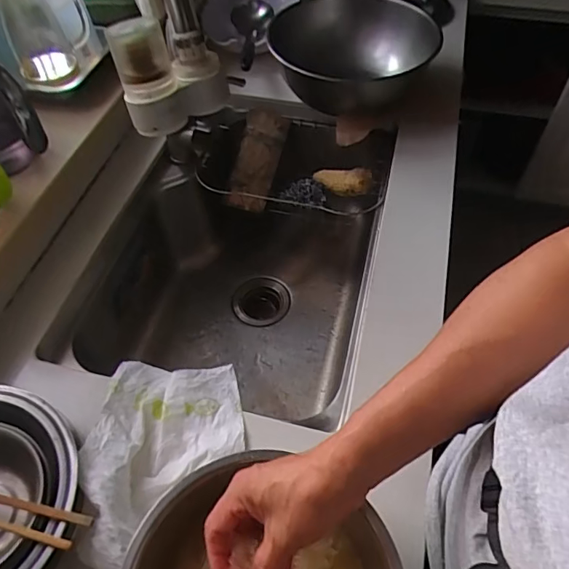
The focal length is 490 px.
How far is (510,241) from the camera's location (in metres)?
1.604

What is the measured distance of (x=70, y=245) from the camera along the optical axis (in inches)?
27.93

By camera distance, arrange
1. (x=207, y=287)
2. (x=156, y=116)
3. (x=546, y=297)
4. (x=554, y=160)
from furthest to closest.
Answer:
(x=554, y=160) → (x=207, y=287) → (x=156, y=116) → (x=546, y=297)

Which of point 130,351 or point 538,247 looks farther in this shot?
point 130,351

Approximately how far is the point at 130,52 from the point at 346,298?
548 mm

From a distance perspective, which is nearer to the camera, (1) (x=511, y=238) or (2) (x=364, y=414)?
(2) (x=364, y=414)

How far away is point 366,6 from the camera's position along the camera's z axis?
3.036 feet

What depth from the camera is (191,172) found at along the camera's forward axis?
85.7 cm

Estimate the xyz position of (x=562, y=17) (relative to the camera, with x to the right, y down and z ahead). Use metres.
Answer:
(0.719, -0.693, 1.269)

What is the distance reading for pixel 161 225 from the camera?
853 millimetres

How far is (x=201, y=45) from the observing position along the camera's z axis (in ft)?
1.743

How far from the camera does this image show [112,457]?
0.490 metres

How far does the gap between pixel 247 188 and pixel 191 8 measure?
0.396 meters

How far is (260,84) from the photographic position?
0.980 meters

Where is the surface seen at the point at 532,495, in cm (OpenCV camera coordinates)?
(14.5, 12.3, 28.5)

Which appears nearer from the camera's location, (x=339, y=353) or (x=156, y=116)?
(x=156, y=116)

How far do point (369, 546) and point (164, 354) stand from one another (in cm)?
47.7

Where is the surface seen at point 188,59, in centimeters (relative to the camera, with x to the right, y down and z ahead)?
(-10.7, -24.9, 54.2)

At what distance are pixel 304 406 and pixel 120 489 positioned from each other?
0.361m

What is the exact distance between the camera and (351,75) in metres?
0.977

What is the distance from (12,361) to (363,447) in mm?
505

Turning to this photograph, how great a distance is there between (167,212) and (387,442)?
2.049 ft

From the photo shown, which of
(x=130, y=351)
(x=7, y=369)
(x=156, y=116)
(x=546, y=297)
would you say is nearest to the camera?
(x=546, y=297)
